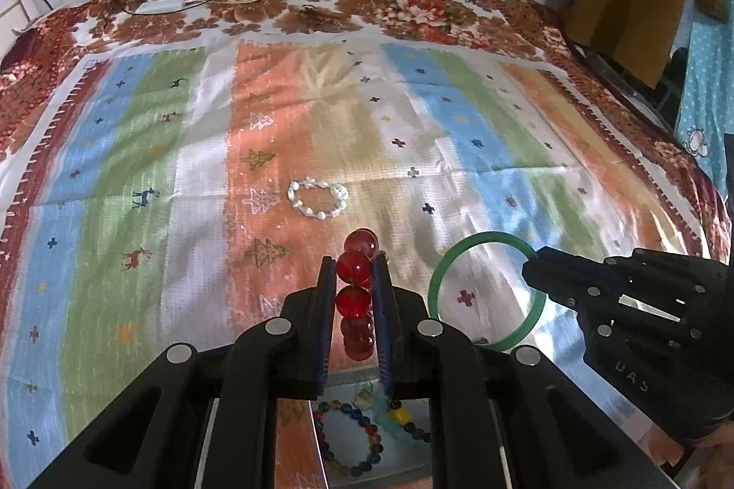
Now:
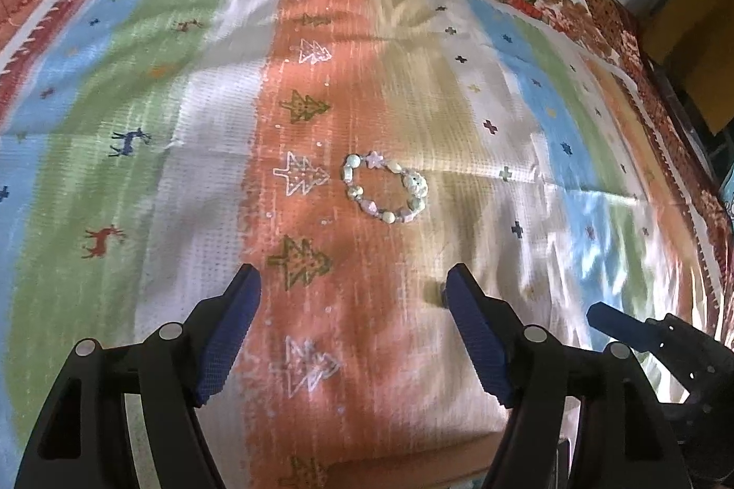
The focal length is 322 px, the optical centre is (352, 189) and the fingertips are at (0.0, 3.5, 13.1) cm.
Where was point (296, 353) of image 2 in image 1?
[267, 305]
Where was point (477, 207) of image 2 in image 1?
[390, 200]
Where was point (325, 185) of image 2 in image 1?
[277, 204]
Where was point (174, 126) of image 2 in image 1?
[173, 184]
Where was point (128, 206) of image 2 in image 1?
[150, 236]
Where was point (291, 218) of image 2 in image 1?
[257, 227]
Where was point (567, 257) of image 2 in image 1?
[485, 223]
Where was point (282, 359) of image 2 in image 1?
[259, 311]
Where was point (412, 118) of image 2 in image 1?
[335, 150]
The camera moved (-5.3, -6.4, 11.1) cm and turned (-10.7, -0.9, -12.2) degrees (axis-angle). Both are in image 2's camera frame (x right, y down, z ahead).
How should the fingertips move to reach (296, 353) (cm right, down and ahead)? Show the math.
In image 1: (267, 305)
Lens distortion: large, but it has little effect on this depth
With the camera's turn undone = (267, 305) rotated by (10.7, 0.9, 12.2) degrees = (261, 222)
Shift in y = 222 − 353 = -131 px
Pixels from centre = 222 − 189 = 33 px
Depth = (focal length × move down − pixels from centre × move ahead) / shift = (322 × (-6.4) − 33 × 11.1) / (-131) = (-2060.8 − 366.3) / (-131) = -2427.1 / (-131) = 18.5 cm
Right of the camera ≈ -3.6 cm
Down from the camera ≈ 10.5 cm
Offset = (right, down, depth) − fingertips = (-3.6, 10.5, 18.5) − (0.0, 3.5, 13.1) = (-3.6, 7.0, 5.4) cm
Between the fingers? no
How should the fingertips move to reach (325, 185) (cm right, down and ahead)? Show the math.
In image 1: (277, 204)
Lens distortion: small
With the camera's turn undone = (277, 204) rotated by (10.7, 0.9, 12.2) degrees = (286, 128)
Shift in y = 128 − 185 = -57 px
Pixels from centre = 128 − 189 = -61 px
Depth = (focal length × move down − pixels from centre × move ahead) / shift = (322 × (-6.4) − (-61) × 11.1) / (-57) = (-2060.8 − (-677.1)) / (-57) = -1383.7 / (-57) = 24.3 cm
Right of the camera = (x − centre x) × depth / focal length = (325 − 352) × 24.3 / 322 = -2.0 cm
Down from the camera = (y − centre y) × depth / focal length = (185 − 189) × 24.3 / 322 = -0.3 cm
Offset = (right, down, depth) − fingertips = (-2.0, -0.3, 24.3) − (0.0, 3.5, 13.1) = (-2.0, -3.8, 11.2) cm
Between the fingers? no
